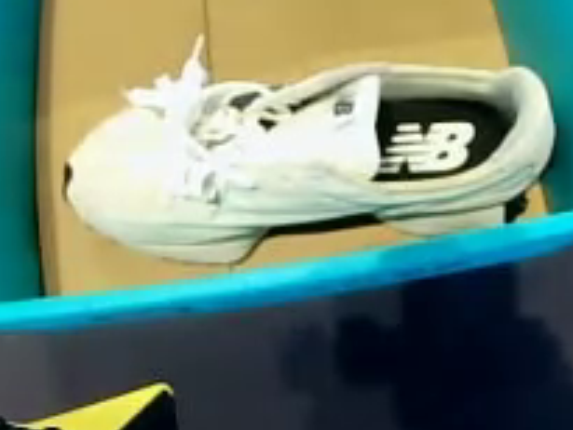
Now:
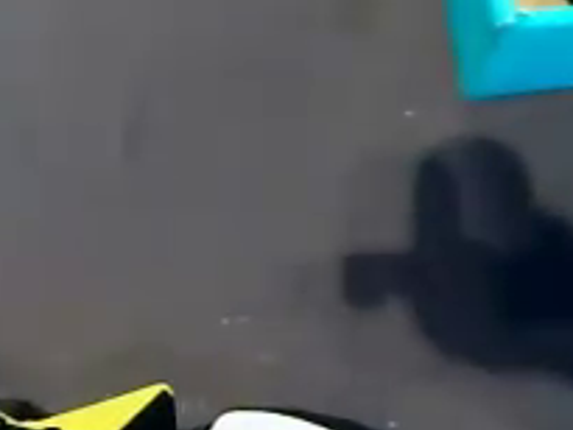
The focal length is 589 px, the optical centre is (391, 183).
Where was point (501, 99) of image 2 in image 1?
[72, 330]
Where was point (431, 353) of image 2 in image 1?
out of view
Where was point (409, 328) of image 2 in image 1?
out of view
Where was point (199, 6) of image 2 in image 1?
out of view
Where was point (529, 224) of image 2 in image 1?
out of view
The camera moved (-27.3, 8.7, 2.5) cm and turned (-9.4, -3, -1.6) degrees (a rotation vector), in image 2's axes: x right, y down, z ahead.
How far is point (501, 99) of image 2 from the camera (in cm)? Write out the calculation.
Same point in image 1: (72, 330)
Lens distortion: too large to triangulate
Estimated depth ≈ 35.5 cm
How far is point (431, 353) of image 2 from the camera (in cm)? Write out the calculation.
Same point in image 1: out of view, so can't triangulate
Estimated depth ≈ 34.9 cm
